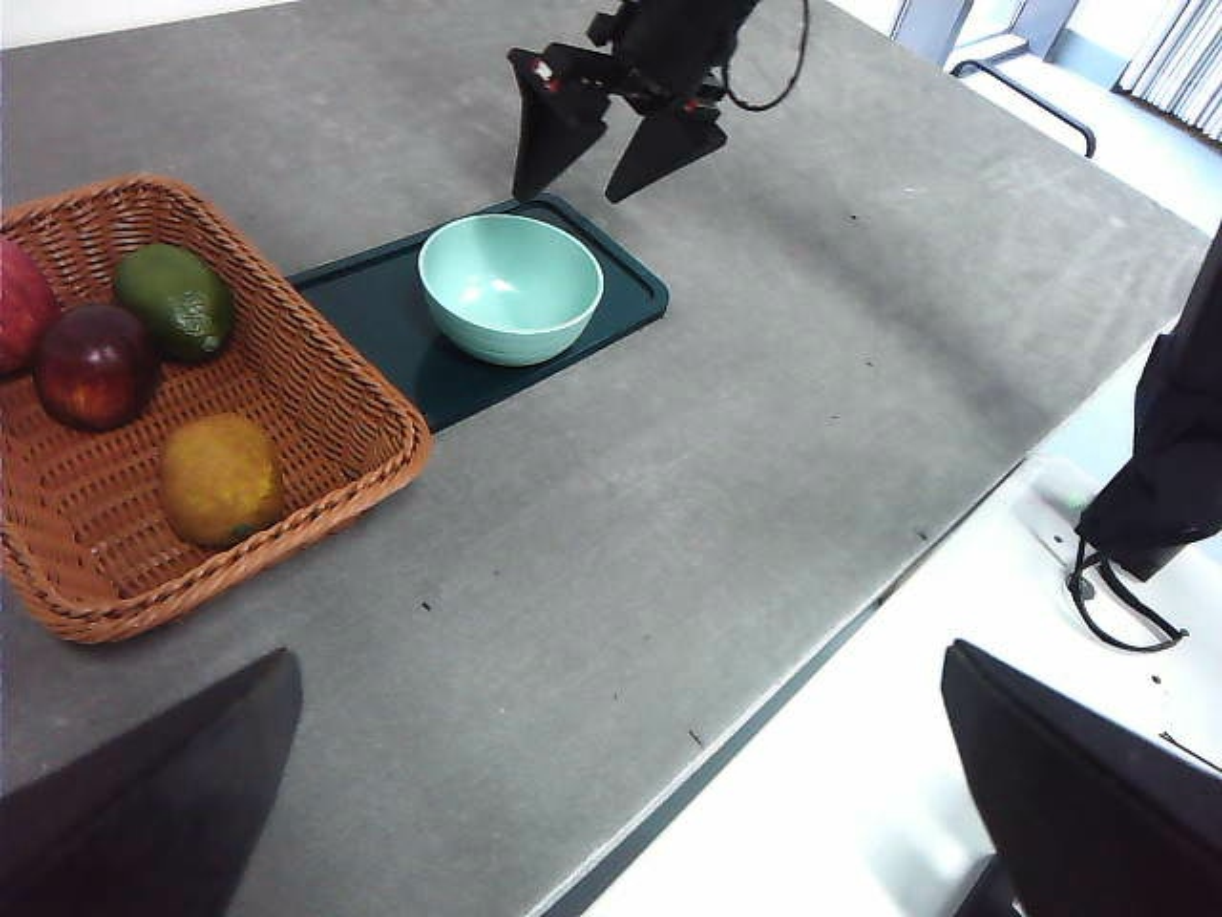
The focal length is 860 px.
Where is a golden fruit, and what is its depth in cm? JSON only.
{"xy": [220, 482], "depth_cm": 42.6}
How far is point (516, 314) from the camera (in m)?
0.625
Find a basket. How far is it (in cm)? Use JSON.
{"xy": [365, 413], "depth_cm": 47.7}
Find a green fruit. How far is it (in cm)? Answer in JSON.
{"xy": [178, 302], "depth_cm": 49.0}
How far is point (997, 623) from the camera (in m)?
0.538
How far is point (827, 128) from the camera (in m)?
0.896
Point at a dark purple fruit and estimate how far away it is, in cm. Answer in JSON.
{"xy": [96, 363], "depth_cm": 45.0}
